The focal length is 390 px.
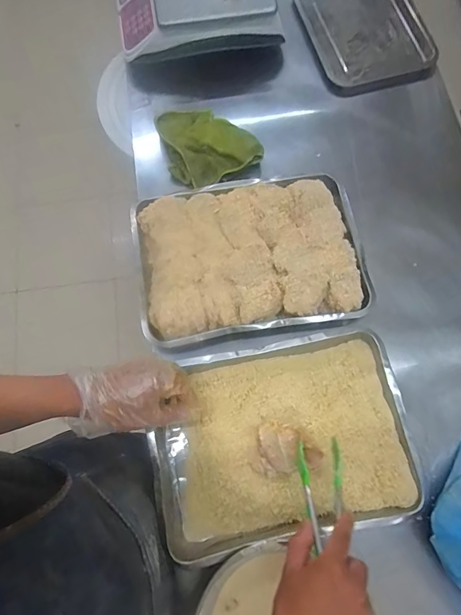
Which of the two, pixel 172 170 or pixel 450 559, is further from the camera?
pixel 172 170

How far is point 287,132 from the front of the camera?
80.4 cm

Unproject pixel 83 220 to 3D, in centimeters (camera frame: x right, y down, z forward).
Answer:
(-62.4, -36.7, 164.8)

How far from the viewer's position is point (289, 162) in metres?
0.766

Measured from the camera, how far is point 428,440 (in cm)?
61.2

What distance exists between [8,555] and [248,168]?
0.691 m

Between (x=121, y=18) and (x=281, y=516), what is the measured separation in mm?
1004

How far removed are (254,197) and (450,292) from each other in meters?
0.382

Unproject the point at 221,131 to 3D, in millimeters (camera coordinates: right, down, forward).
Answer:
(-18, -335, 746)

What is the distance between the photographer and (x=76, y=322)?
1.601 metres

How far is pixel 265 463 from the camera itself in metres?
0.573

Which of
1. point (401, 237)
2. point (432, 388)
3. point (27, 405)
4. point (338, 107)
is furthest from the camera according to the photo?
point (338, 107)

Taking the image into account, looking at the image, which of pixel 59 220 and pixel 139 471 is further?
pixel 59 220

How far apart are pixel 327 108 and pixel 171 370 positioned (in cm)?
67.3

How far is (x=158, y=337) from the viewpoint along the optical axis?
61.9cm

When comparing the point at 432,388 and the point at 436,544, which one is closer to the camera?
the point at 436,544

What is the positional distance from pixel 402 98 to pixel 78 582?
96.0cm

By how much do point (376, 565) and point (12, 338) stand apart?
4.996ft

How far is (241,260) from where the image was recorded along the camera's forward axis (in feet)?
2.085

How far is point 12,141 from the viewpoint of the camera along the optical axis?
165.8 centimetres

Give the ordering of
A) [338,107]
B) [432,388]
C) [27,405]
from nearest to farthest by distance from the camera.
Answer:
1. [27,405]
2. [432,388]
3. [338,107]

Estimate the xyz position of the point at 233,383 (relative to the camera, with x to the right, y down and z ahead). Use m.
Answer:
(0.005, 0.122, 0.619)

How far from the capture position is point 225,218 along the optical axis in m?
0.673
